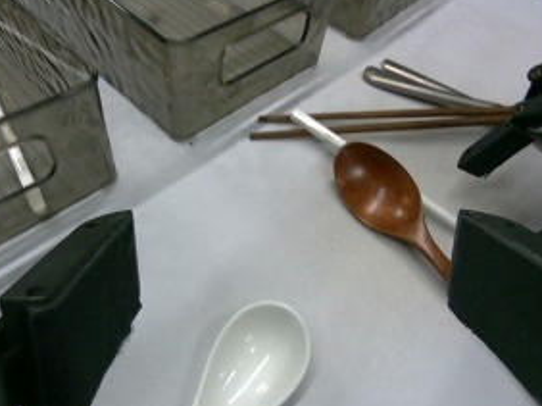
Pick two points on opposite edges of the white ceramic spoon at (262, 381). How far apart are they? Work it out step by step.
Real size ≈ 4.1 cm
Endpoints: (209, 359), (292, 394)
Size in pixels = √((292 - 209)² + (394 - 359)²) = 90 px
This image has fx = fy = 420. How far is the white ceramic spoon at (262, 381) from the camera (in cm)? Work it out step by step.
Depth = focal length × real size / size in pixels = 420 × 4.1 / 90 = 19.1 cm
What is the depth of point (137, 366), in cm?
19.7
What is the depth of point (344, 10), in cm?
36.5
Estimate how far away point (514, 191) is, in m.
0.289
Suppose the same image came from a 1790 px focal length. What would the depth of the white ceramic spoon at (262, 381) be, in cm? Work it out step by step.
Depth = focal length × real size / size in pixels = 1790 × 4.1 / 90 = 81.5 cm
